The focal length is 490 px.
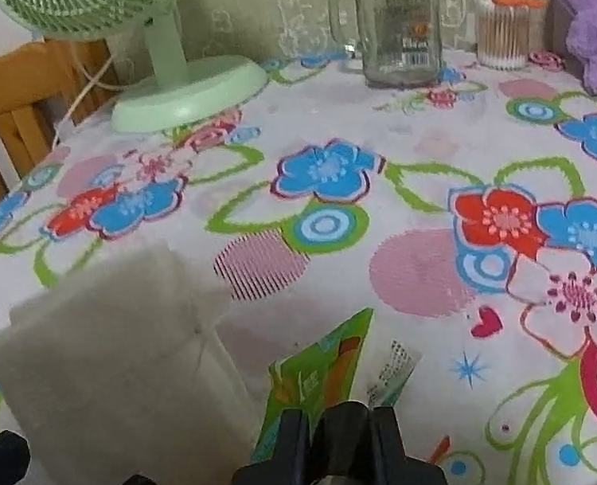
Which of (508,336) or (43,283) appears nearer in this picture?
(508,336)

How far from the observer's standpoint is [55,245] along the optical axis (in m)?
0.320

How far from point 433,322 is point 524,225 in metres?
0.090

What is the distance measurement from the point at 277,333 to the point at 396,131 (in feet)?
0.678

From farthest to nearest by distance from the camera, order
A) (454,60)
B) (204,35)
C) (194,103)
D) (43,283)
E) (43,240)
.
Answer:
(204,35), (454,60), (194,103), (43,240), (43,283)

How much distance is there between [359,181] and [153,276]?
0.191m

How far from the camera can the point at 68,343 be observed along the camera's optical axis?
132mm

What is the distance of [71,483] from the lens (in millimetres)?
125

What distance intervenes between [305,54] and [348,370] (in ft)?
1.720

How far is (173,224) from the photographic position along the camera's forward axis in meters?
0.310

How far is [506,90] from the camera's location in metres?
0.404

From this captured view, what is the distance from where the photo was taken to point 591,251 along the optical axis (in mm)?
224

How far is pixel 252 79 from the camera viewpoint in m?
0.486

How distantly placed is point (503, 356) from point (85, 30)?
407 mm

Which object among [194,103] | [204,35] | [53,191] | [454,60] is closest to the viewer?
[53,191]

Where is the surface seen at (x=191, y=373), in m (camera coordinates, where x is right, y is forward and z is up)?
(-0.034, 0.150, -0.041)

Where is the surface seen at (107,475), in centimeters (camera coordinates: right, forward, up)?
(-5.9, 12.8, -6.8)

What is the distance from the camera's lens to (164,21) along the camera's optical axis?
0.445 metres

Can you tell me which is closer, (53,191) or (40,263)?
(40,263)

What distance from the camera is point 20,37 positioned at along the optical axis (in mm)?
584

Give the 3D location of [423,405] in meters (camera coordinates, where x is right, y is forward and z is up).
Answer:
(0.047, 0.174, -0.061)

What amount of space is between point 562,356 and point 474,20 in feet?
1.328

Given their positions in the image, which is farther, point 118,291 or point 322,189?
point 322,189
